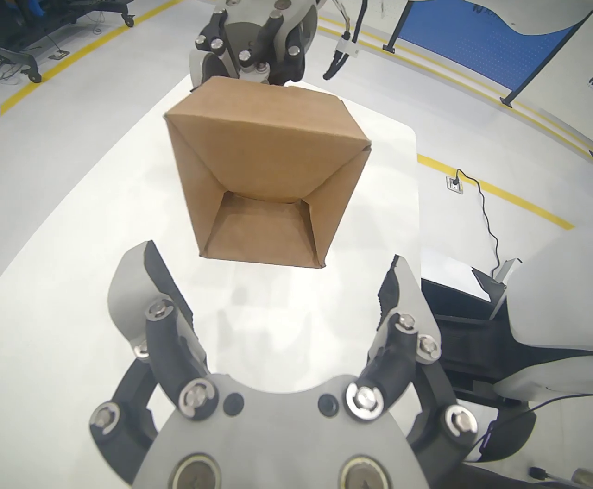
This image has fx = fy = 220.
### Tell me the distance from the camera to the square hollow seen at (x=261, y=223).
Close to 14.3 cm.

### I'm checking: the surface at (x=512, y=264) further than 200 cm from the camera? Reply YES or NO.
NO.

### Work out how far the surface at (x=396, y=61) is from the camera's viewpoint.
220.3 cm.

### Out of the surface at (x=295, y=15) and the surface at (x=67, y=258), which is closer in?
Should be the surface at (x=295, y=15).

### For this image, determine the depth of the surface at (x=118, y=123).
Around 119.5 cm.

